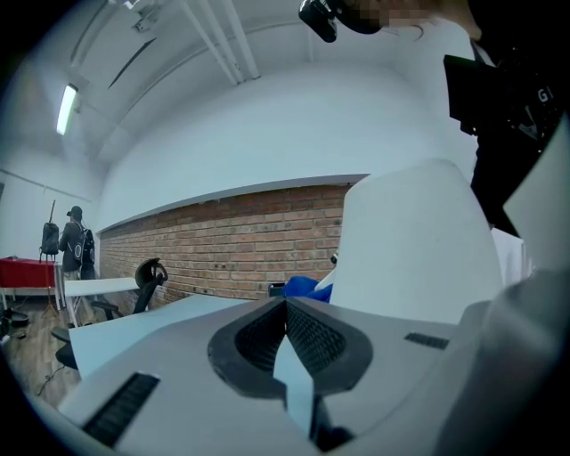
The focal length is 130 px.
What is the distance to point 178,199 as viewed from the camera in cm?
83.6

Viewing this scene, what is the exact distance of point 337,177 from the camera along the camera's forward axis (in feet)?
2.261

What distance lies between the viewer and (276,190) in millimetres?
857

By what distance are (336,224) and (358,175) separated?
0.308 m

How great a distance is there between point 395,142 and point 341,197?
0.548 metres

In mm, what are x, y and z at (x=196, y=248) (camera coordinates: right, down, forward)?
(-662, 145, 901)

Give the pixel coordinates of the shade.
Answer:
(419,241)

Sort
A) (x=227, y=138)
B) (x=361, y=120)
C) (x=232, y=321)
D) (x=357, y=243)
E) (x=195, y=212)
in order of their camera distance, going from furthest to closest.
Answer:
(x=195, y=212) > (x=227, y=138) > (x=361, y=120) > (x=357, y=243) > (x=232, y=321)

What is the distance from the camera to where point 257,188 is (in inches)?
30.69

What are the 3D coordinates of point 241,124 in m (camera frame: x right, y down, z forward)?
(-0.325, -0.807, 0.846)

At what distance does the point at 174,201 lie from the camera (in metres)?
0.844

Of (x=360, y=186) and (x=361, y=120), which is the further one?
(x=361, y=120)

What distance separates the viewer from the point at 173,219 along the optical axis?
0.990m

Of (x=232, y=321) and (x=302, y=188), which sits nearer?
(x=232, y=321)

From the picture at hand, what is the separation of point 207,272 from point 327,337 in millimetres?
1014

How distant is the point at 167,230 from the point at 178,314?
2.713ft

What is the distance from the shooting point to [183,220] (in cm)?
96.4

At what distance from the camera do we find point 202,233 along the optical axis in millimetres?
909
